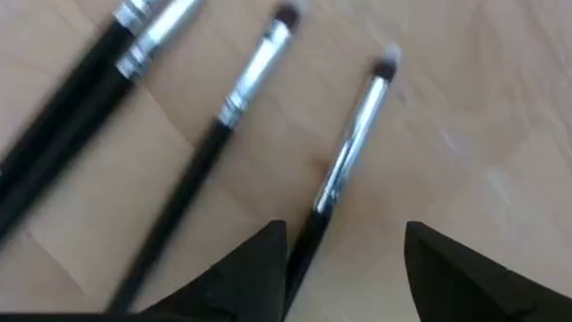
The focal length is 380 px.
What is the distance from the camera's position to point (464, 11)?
0.101 meters

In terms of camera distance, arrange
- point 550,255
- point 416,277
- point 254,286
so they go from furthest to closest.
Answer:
point 550,255, point 416,277, point 254,286

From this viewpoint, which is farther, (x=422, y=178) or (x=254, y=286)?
(x=422, y=178)

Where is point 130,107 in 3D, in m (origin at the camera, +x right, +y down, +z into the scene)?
(-0.038, -0.013, 0.094)

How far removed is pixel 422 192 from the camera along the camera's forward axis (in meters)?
0.108

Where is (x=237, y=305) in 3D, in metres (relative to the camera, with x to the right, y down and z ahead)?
(-0.008, 0.024, 0.062)

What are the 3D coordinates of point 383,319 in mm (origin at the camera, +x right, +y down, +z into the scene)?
(30, 49, 113)

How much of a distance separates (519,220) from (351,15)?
0.082 m

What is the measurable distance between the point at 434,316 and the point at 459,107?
0.191 feet

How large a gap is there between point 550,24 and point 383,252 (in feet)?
0.270

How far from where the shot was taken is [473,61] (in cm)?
10.4

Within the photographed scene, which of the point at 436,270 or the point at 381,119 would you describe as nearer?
the point at 436,270

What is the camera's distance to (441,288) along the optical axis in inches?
3.07

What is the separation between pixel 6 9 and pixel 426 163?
0.360 ft

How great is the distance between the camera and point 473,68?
104mm

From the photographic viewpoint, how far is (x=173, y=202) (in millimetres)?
99

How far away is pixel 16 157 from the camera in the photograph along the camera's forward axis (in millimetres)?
92

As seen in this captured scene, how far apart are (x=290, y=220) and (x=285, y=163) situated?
0.016 meters

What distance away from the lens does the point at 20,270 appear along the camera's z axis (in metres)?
0.096

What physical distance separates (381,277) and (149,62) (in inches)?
3.42

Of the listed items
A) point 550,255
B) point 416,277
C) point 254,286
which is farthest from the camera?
point 550,255

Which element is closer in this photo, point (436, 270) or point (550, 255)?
point (436, 270)

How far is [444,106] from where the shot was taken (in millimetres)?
105
